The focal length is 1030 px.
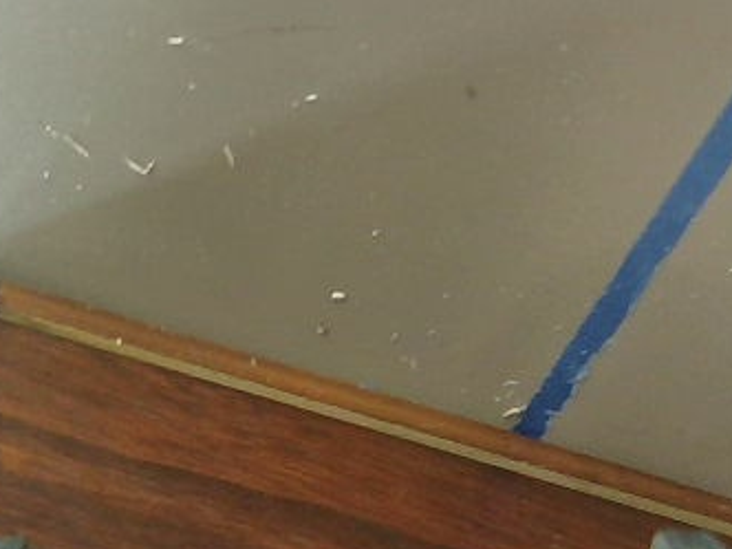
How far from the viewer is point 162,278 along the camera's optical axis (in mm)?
295

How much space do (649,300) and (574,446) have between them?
5.7 centimetres

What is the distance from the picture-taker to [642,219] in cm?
27.2

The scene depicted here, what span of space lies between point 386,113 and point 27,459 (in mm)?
125

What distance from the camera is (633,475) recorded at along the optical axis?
317mm

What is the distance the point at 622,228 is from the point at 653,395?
0.058 metres

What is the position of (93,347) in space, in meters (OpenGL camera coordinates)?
(-0.078, -0.021, -0.289)

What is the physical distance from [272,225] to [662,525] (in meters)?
0.143

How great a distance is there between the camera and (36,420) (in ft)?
0.861

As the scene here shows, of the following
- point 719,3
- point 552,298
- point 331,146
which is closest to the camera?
point 719,3

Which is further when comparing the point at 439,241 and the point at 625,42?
the point at 439,241

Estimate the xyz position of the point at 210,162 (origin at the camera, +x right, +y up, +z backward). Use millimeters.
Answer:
(-41, 30, -271)

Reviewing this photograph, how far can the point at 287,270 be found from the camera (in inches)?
11.42

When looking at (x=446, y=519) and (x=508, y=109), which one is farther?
(x=446, y=519)

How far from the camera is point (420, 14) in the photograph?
0.245 m

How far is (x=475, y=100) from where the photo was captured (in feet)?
0.840

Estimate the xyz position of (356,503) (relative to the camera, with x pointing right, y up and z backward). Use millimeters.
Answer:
(-3, -62, -278)

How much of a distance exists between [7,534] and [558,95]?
0.549ft

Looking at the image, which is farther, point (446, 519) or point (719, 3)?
point (446, 519)

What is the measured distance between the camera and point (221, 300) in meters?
0.298

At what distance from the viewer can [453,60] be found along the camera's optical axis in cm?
25.1

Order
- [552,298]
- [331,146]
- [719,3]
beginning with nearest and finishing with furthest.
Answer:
[719,3]
[331,146]
[552,298]
